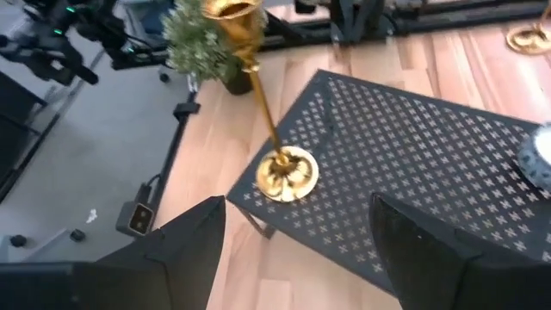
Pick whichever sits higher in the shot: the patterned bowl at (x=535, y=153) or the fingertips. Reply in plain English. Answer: In the shot, the patterned bowl at (x=535, y=153) appears higher than the fingertips.
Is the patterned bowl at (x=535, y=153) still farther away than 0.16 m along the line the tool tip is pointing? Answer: no
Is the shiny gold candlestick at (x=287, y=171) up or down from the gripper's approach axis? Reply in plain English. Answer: Move the gripper down.
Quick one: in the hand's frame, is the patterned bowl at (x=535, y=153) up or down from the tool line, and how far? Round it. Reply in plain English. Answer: Move the gripper 0.02 m down.
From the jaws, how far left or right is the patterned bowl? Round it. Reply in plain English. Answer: About 0.21 m to the right.
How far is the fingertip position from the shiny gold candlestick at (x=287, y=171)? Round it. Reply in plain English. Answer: The gap is 0.18 m.
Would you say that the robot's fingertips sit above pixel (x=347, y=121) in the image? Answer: No.
